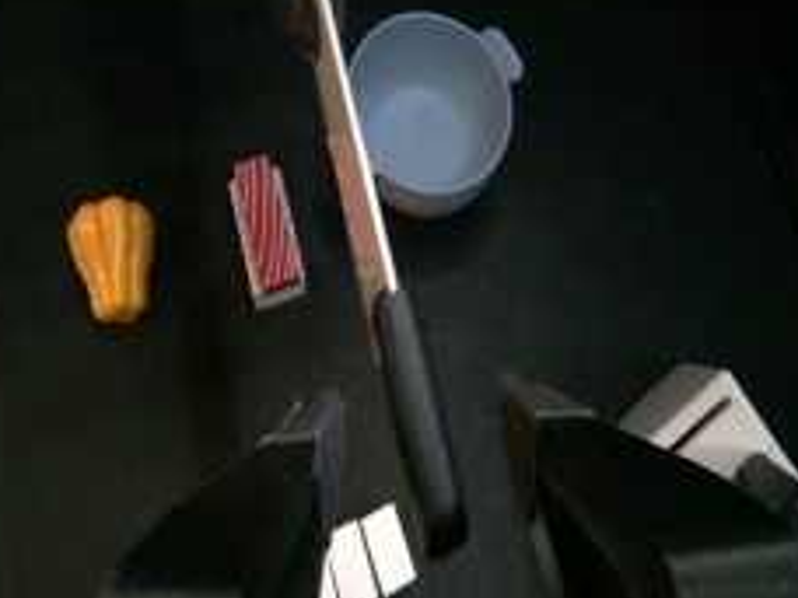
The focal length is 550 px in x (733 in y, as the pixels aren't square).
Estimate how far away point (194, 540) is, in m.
0.081
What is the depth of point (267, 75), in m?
0.532
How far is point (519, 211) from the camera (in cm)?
50.0
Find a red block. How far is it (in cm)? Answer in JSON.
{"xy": [271, 225], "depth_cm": 44.6}
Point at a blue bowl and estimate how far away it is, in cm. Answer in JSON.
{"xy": [435, 110], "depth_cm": 52.1}
